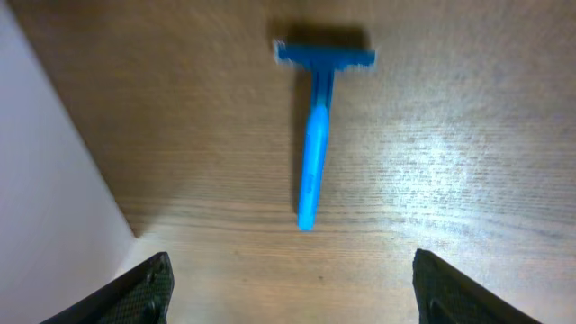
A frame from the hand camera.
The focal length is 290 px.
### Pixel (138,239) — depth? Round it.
0.23 m

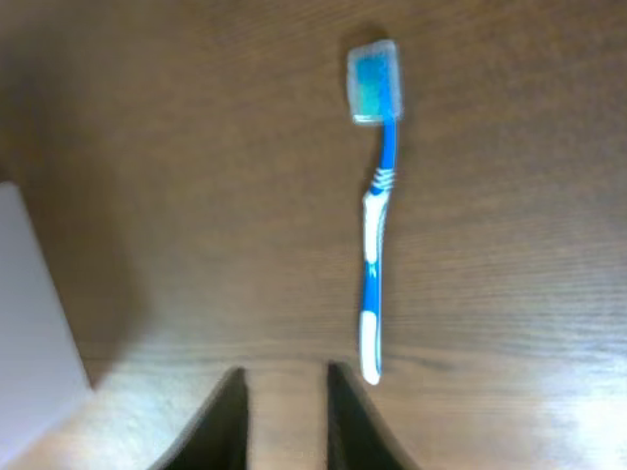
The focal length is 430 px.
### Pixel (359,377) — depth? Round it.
0.28 m

